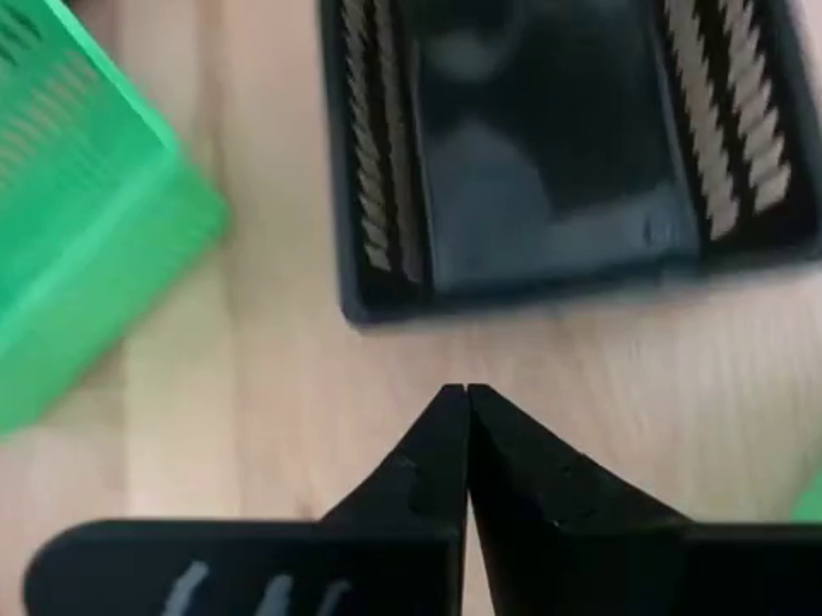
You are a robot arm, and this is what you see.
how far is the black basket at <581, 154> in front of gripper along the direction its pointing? 8.0cm
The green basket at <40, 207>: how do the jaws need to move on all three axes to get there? Left: 16.1cm; up: 1.7cm; forward: 12.7cm
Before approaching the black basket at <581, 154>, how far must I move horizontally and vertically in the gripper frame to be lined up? Right: 4.1cm; up: 4.1cm
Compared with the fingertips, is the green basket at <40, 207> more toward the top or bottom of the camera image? Top
